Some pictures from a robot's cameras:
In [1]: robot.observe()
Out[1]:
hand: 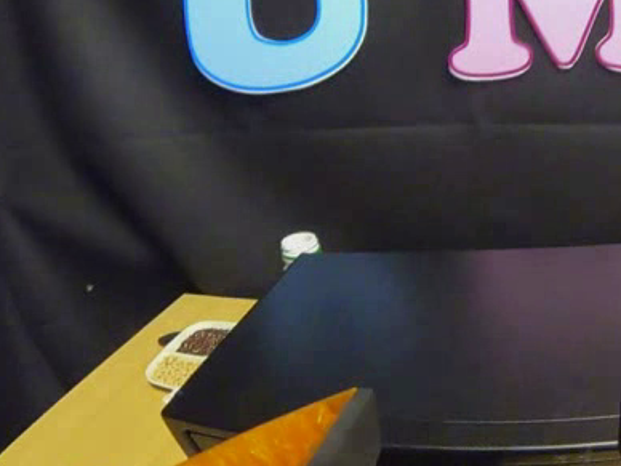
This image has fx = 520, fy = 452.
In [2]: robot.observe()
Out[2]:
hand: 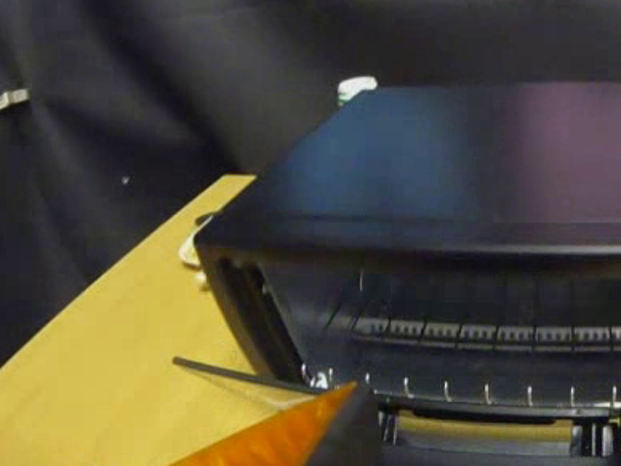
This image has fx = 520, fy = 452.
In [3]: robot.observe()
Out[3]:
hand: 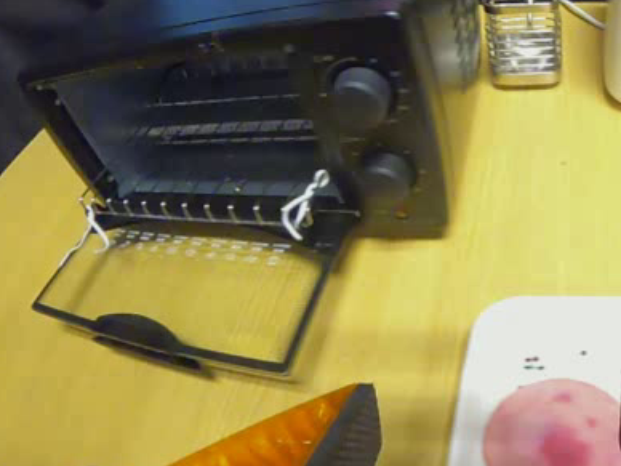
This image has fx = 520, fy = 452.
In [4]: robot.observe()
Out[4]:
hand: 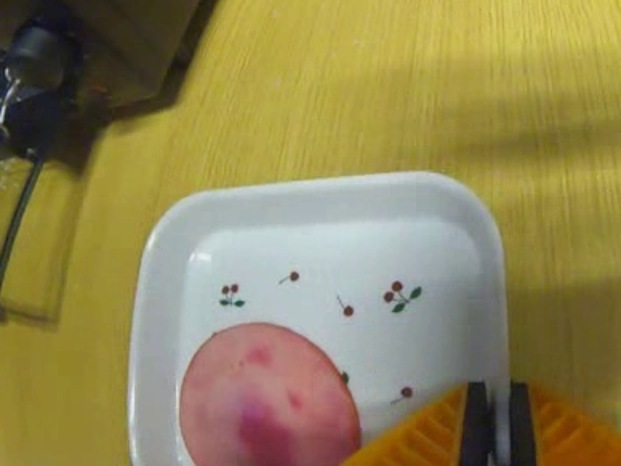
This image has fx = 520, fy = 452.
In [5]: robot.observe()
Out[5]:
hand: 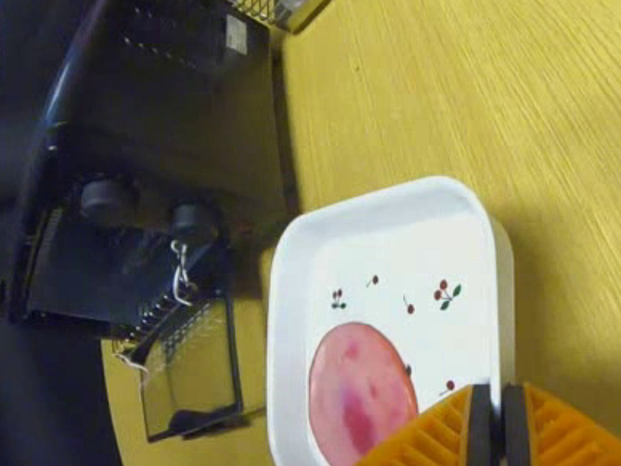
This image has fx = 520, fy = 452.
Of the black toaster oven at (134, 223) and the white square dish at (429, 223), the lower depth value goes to the white square dish.
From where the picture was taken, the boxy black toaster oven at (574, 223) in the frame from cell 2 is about 6.9 inches away.
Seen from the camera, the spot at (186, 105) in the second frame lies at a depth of 34.3 inches.
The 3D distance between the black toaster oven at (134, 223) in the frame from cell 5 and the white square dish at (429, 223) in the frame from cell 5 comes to 9.0 inches.
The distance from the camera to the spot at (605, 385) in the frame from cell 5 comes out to 7.6 inches.
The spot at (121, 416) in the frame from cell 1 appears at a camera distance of 21.9 inches.
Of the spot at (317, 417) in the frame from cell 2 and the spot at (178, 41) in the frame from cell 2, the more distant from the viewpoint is the spot at (178, 41) in the frame from cell 2.
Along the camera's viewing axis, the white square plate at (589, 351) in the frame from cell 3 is 10.4 inches out.
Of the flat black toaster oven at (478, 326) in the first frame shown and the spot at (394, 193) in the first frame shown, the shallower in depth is the flat black toaster oven at (478, 326) in the first frame shown.
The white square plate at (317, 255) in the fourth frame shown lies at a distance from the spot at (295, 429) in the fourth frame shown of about 2.9 inches.
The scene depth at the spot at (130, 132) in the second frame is 36.4 inches.
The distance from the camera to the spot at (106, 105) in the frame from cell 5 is 12.6 inches.
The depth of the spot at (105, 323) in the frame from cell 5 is 22.2 inches.
